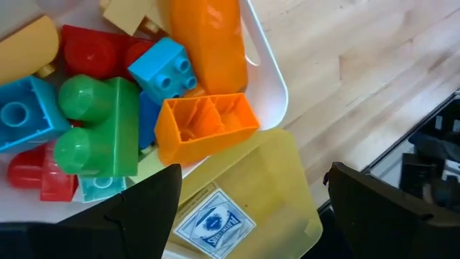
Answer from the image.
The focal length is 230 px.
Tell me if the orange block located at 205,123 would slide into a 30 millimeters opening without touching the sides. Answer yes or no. no
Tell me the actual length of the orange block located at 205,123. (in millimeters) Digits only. 74
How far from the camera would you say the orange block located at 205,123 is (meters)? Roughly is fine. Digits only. 0.17
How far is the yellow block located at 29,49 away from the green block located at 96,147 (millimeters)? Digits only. 66
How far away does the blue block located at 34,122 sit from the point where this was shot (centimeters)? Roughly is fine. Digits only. 12
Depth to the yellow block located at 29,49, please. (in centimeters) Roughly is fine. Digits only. 13
